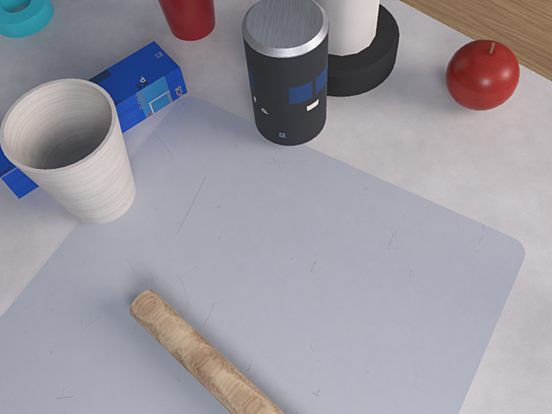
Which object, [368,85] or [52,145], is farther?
[368,85]

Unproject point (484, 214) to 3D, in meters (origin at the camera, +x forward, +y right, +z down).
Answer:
(0.493, 0.174, 0.007)

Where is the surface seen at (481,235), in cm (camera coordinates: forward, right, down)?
(48.3, 16.8, 2.3)

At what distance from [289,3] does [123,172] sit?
0.185 meters

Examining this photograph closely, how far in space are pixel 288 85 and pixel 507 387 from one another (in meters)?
0.275

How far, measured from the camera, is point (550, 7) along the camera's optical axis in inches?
65.61

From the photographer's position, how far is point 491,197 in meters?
0.500

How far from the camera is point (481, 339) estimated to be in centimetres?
44.2

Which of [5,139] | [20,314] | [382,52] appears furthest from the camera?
[382,52]

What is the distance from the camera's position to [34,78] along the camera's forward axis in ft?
1.956

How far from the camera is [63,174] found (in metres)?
0.419

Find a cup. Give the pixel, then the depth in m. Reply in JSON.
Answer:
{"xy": [66, 139], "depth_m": 0.497}

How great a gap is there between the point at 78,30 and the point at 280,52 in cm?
29.6

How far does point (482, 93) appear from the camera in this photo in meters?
0.506

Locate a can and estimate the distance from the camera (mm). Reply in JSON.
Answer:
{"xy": [287, 68], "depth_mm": 444}

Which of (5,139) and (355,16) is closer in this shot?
(5,139)

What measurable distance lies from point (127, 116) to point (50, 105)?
3.47 inches

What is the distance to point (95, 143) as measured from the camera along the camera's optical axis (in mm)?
510

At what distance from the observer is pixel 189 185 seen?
1.716ft
